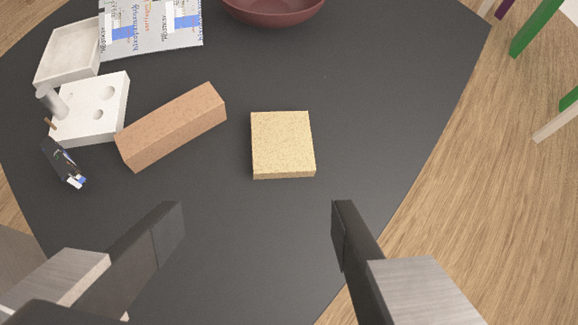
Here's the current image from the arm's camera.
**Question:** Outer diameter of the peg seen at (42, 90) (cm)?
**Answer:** 2.6 cm

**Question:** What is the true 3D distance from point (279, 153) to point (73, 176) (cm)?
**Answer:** 25.7 cm

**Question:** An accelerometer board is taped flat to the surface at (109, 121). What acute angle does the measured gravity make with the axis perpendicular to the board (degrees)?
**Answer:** 0 deg

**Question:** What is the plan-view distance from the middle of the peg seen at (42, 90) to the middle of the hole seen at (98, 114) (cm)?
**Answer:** 6.9 cm

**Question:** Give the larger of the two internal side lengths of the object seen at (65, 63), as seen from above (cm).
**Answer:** 13.0 cm

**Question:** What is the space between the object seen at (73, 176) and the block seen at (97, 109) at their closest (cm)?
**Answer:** 0.7 cm

